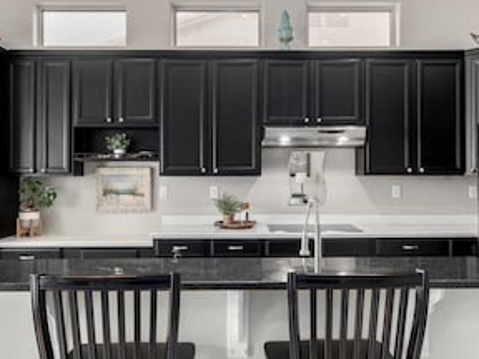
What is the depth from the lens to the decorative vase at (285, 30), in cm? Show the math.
Edges: (286, 9), (286, 47)
Actual span across the line of sight ≈ 33.5 cm
Span in pixels = 47 − 9 = 38 px
Focal length ≈ 560 px
Distance = focal length × actual span / span in pixels = 560 × 33.5 / 38 = 493.7 cm
